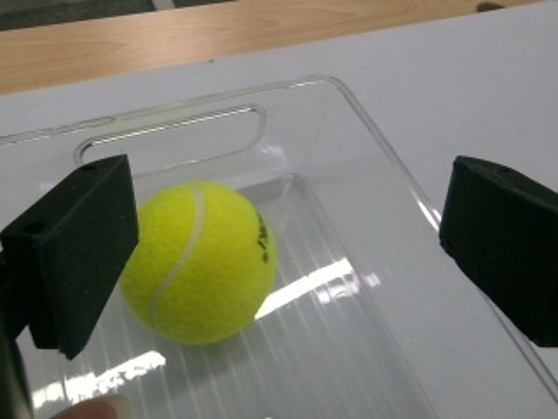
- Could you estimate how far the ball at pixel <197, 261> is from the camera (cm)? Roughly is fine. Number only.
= 14
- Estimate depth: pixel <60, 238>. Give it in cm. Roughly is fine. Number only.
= 6
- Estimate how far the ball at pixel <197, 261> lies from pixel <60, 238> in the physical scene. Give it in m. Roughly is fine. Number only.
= 0.07
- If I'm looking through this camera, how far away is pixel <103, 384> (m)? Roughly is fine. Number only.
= 0.16
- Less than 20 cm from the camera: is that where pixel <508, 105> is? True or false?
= False.
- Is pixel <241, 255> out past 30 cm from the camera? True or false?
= False.
